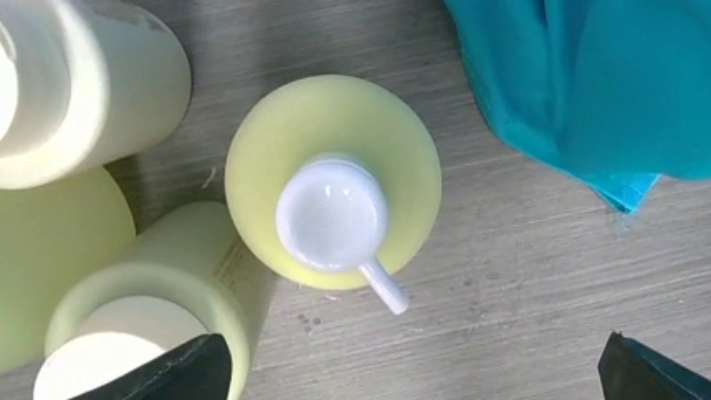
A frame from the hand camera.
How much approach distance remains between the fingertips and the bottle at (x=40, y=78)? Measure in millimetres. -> 74 millimeters
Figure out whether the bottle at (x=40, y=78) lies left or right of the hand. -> left
